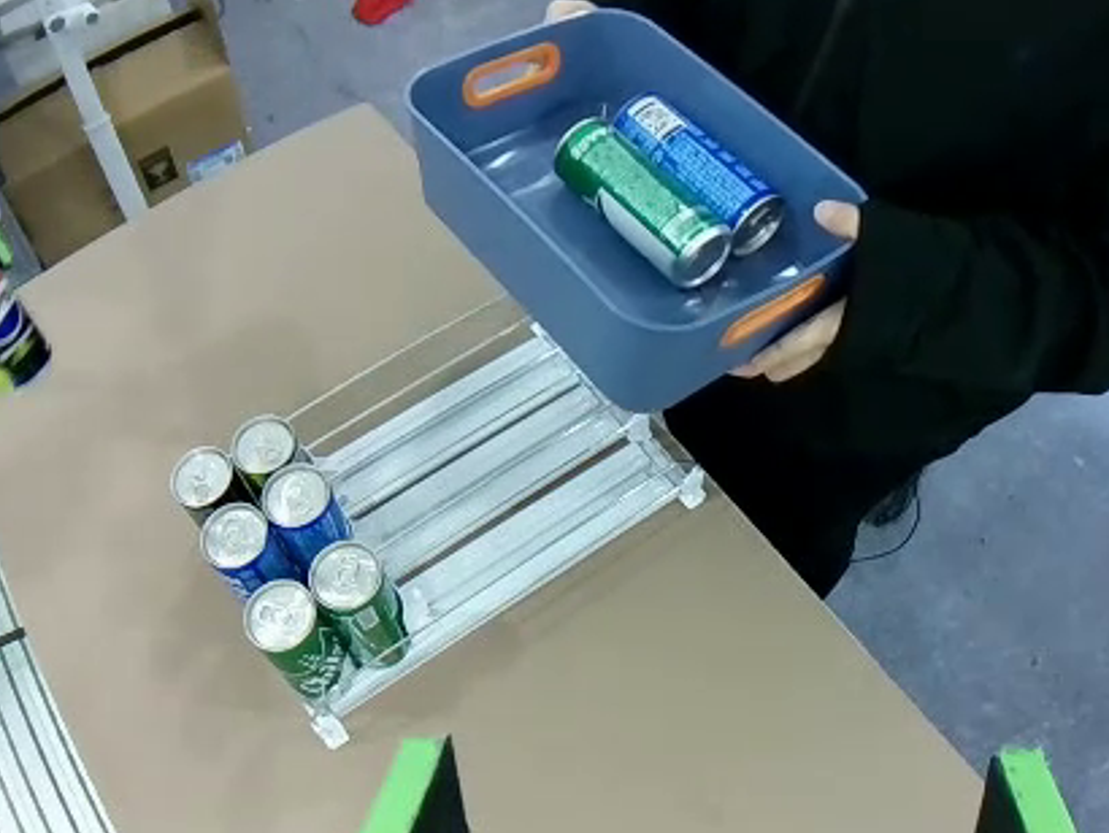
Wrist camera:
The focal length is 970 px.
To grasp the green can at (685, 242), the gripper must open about 2.0 inches.
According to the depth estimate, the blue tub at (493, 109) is 26.0 inches from the camera.
